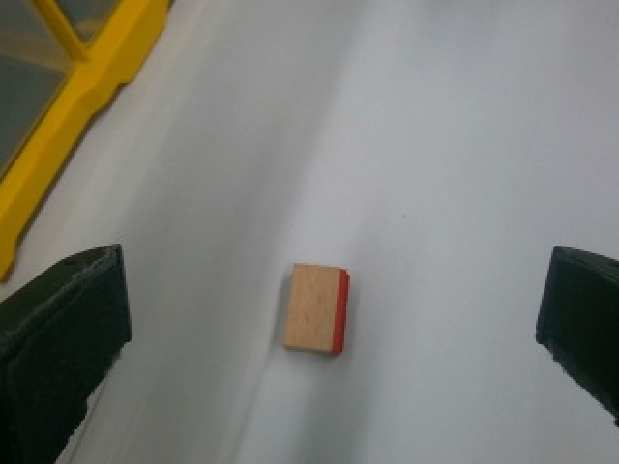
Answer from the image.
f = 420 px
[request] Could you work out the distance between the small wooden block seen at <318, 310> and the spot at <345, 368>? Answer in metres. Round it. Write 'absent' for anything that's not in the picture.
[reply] About 0.03m.
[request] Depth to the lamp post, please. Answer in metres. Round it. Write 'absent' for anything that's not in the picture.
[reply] absent
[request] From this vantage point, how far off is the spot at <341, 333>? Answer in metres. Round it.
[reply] Close to 0.18m.
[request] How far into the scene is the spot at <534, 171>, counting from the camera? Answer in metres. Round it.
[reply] That's 0.22m.
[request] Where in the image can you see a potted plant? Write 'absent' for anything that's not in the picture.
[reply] absent
